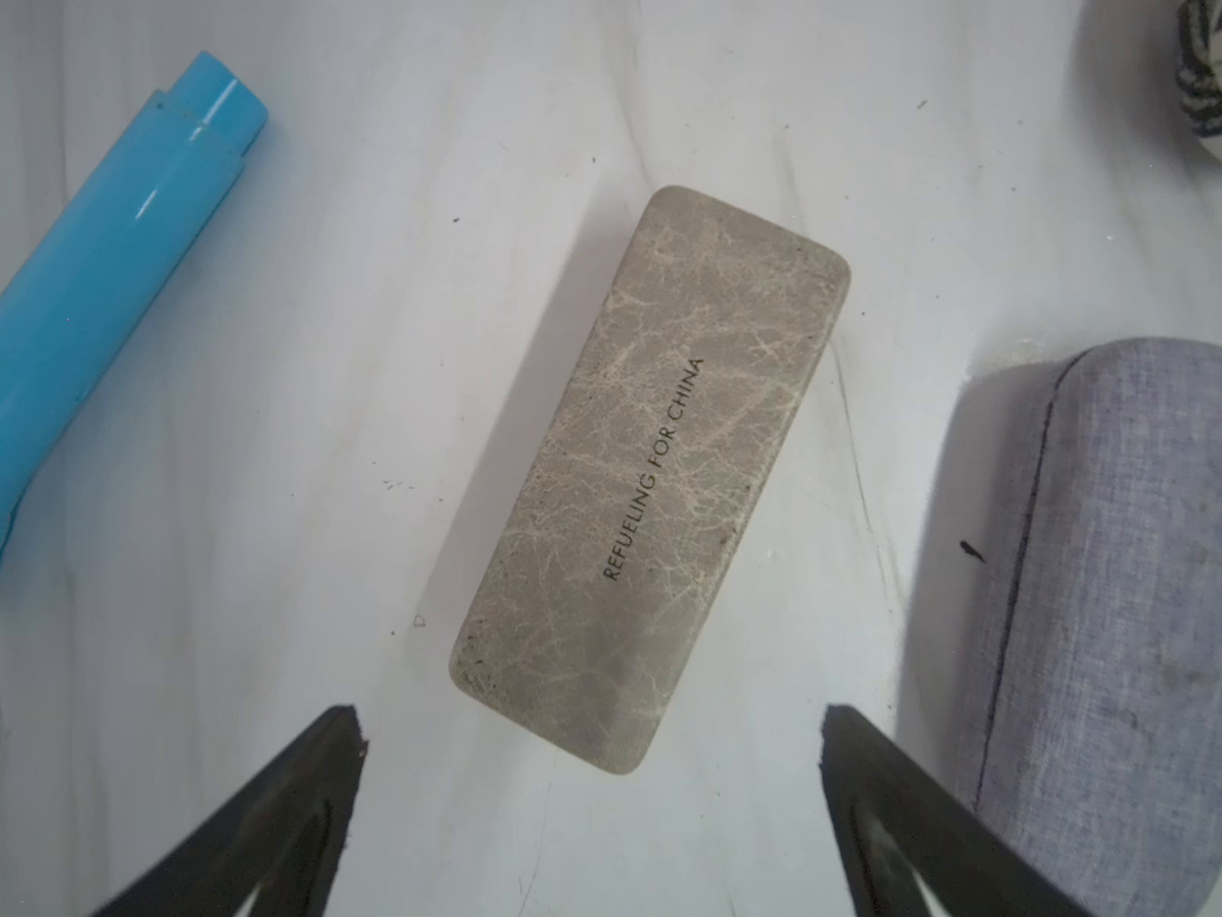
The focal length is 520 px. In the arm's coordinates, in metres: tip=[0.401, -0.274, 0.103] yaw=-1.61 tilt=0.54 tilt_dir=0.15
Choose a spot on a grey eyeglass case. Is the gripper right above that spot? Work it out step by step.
Grey eyeglass case: pixel (1126, 635)
Where the gripper would land: (614, 643)
Gap right in the image ≈ 0.136 m
Gap up in the image ≈ 0.005 m
Image right, in the arm's axes = (cos(yaw), sin(yaw)) = (cos(-1.61), sin(-1.61)) = (-0.039, -0.999)
Image up, in the arm's axes = (-sin(yaw), cos(yaw)) = (0.999, -0.039)
Move = gap right · image right + gap up · image up = 0.136 · (-0.039, -0.999) + 0.005 · (0.999, -0.039) = (0.000, -0.136) m
Goal = tip + move = (0.401, -0.274) + (0.000, -0.136) = (0.401, -0.410) m
Distance to move = √(0.000² + (-0.136)²) = 0.136 m
Lined up (within 0.02 m)? 0.136 ≥ 0.02, so no
